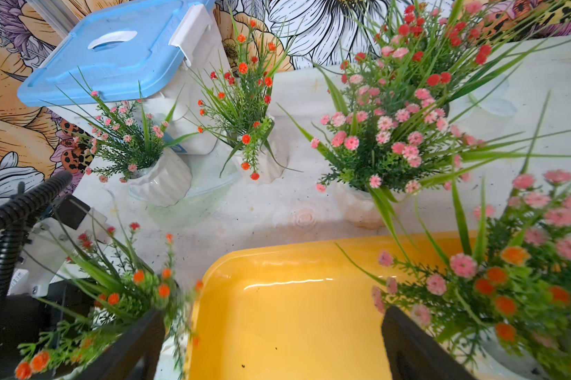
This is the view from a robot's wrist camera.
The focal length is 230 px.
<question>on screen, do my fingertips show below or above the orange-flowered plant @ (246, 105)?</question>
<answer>below</answer>
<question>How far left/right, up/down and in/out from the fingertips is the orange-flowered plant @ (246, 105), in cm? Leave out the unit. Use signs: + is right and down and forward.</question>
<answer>(-3.2, -4.3, 22.8)</answer>
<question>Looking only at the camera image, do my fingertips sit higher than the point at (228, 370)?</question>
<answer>yes</answer>
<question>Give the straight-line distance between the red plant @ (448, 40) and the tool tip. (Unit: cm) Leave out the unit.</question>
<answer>26.8</answer>
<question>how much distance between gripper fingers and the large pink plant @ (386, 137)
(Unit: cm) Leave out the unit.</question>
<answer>15.3</answer>
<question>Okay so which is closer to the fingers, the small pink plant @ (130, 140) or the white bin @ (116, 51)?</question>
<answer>small pink plant</answer>
